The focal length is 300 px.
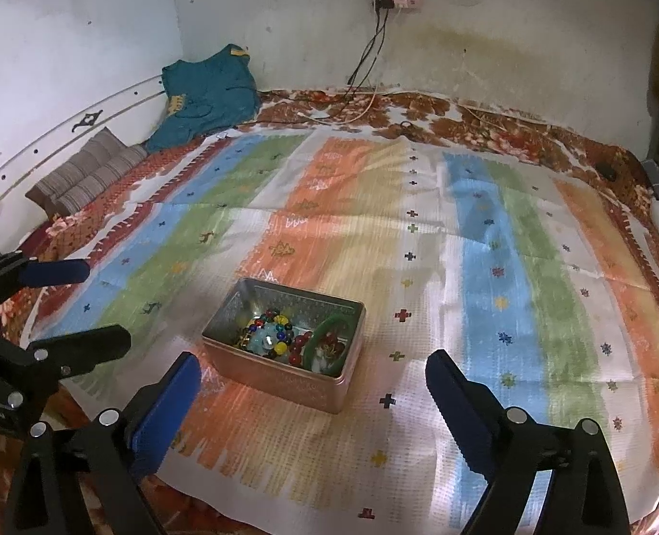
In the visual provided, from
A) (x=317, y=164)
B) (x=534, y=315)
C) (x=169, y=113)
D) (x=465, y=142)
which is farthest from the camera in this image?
(x=169, y=113)

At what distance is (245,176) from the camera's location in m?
0.627

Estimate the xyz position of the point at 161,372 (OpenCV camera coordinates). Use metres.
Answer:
(-0.191, 0.119, 0.283)

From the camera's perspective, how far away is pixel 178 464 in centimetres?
19.4

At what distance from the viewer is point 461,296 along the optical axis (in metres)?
0.370

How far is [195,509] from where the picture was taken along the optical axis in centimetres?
16.5

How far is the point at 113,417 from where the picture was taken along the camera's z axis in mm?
60

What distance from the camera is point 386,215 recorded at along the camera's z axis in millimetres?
499

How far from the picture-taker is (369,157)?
67.2 centimetres

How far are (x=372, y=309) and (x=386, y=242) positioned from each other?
130 millimetres

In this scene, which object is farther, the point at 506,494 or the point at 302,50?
the point at 302,50

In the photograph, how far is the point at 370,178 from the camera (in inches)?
23.52

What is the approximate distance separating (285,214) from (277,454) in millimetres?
383

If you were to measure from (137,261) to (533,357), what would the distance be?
0.618 meters

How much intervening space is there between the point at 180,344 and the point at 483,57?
120.9 centimetres

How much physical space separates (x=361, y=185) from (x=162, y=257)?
0.397 m

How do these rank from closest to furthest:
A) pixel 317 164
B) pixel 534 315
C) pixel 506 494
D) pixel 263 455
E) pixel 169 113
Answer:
pixel 506 494, pixel 263 455, pixel 534 315, pixel 317 164, pixel 169 113

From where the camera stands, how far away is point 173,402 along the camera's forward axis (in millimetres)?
82

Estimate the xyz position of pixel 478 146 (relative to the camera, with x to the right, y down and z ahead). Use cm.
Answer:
(45.1, -36.8, 75.8)

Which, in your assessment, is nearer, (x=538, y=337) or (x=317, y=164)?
(x=538, y=337)

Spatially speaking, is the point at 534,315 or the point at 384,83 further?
the point at 384,83

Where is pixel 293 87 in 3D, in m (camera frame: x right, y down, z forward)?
(-0.144, -0.759, 1.074)

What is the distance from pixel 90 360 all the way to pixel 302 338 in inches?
9.71
